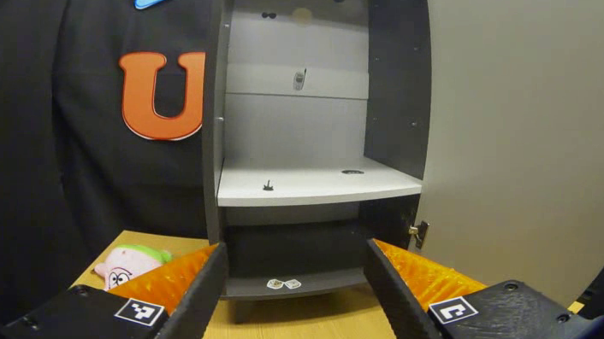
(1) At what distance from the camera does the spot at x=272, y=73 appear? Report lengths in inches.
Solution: approximately 23.4 inches
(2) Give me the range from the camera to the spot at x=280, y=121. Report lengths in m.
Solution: approximately 0.639 meters
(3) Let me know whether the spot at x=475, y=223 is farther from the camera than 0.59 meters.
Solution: no
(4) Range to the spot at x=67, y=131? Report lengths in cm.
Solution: approximately 65.3 centimeters
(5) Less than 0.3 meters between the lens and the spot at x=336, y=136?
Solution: no
